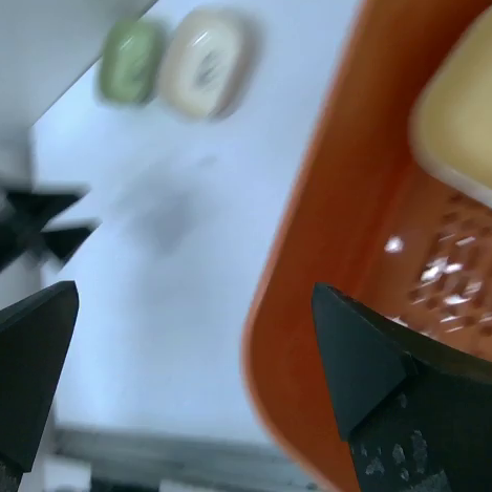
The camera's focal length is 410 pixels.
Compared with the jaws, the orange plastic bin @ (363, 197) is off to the right.
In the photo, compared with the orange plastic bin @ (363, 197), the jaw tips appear lower.
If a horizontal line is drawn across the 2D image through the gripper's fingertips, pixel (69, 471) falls below it.
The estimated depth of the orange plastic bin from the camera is 35.3 cm.
